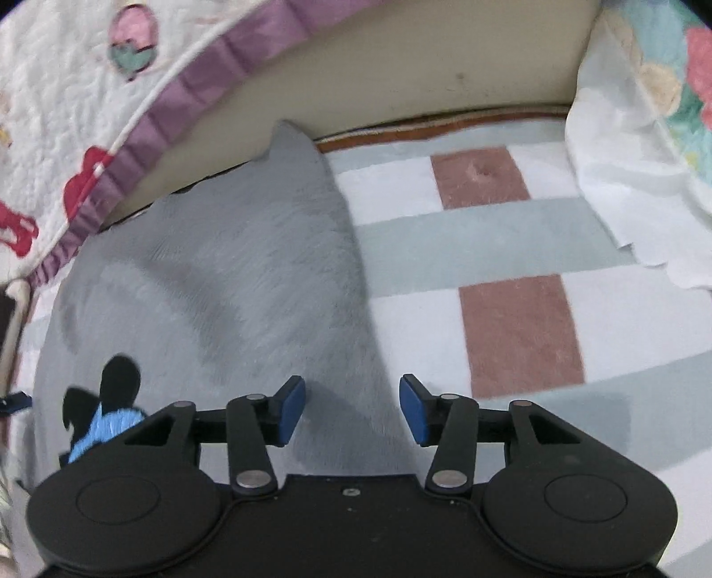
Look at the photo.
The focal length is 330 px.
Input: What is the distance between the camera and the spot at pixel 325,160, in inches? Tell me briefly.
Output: From the viewpoint of this photo, the spot at pixel 325,160 is 11.6 inches away.
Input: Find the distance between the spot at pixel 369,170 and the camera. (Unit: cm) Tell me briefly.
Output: In this image, the depth of the spot at pixel 369,170 is roughly 27.1 centimetres.
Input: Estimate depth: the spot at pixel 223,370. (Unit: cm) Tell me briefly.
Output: The z-distance from the camera to the spot at pixel 223,370 is 21.0 centimetres.
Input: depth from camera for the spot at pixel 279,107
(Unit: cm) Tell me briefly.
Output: From where the picture was taken, the spot at pixel 279,107 is about 26.7 centimetres away.
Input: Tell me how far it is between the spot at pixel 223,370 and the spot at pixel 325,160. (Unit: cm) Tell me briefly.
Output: Straight-line distance, the spot at pixel 223,370 to the spot at pixel 325,160: 20.9 centimetres.
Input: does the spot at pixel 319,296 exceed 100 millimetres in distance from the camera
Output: yes
